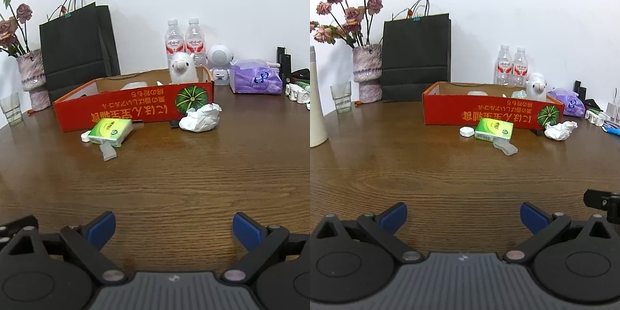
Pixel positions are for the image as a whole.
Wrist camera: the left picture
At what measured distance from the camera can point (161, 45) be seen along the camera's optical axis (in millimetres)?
643

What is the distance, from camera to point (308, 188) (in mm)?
184

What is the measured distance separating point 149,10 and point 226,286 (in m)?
0.753

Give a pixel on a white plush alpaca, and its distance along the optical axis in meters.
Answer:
(183, 69), 0.364 meters

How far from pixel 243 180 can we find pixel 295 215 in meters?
0.072

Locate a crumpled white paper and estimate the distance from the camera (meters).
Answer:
(201, 118), 0.313 meters

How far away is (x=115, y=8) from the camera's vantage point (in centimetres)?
58.9

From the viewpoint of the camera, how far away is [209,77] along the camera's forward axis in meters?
0.365

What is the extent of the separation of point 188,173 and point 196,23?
54.4 cm

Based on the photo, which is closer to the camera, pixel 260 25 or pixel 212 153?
pixel 212 153

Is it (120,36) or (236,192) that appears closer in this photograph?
(236,192)

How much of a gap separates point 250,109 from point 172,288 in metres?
0.421

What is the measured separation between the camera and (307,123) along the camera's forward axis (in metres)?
0.317

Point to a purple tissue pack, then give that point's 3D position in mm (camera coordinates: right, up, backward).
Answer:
(256,80), at (257, 195, -466)

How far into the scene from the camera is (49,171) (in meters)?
0.298

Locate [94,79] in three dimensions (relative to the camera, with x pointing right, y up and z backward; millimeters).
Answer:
(-184, 226, -580)

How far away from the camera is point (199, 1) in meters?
0.537

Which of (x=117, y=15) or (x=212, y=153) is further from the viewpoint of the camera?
(x=117, y=15)

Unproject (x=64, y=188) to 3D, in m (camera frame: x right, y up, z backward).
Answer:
(-0.119, -0.042, -0.252)

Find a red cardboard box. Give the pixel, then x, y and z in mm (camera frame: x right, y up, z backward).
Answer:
[130, 106], at (-46, 90, -378)

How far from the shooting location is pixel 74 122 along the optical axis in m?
0.413

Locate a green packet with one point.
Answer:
[110, 132]
